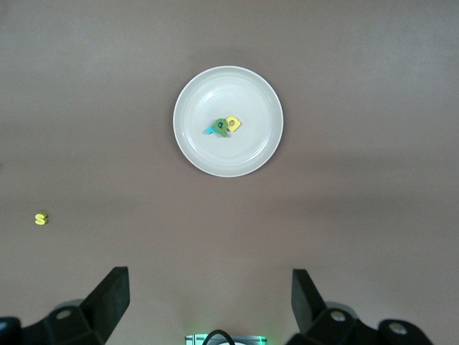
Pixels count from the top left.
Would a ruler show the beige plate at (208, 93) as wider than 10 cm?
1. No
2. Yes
2.
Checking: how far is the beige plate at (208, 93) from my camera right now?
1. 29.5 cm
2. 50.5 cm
2.
